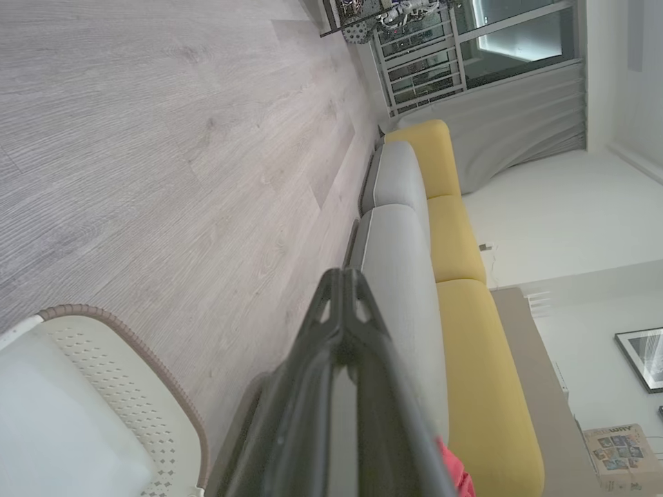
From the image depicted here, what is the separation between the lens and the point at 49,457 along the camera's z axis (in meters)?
0.37

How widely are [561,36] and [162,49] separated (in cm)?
391.9

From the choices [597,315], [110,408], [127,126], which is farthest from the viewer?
[597,315]

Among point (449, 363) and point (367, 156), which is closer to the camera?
point (449, 363)

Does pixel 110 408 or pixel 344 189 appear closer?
pixel 110 408

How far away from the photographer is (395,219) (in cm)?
169.9

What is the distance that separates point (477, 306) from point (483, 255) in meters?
0.91

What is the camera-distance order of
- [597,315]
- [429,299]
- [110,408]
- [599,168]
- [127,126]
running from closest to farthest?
[110,408]
[127,126]
[429,299]
[597,315]
[599,168]

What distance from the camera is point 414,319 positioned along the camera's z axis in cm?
114.4

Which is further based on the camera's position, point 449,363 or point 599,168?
point 599,168

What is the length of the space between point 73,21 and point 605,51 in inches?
157.95

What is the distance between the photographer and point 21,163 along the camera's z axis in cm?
44.9

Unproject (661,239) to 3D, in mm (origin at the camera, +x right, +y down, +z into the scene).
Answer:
(2241, -55, 2091)

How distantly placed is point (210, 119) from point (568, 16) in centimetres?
388.5

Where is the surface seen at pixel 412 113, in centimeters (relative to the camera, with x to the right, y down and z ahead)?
(83.2, -139.7, 339.5)

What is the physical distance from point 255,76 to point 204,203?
0.58 m

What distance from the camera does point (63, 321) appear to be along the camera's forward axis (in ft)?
1.16

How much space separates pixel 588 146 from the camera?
10.753 feet

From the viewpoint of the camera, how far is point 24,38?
0.47 metres

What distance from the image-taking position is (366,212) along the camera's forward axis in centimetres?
199.7

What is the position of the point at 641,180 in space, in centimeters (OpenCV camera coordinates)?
(266.5, -58.4, 265.6)

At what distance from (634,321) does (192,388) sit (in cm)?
257.5

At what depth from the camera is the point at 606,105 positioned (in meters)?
3.06
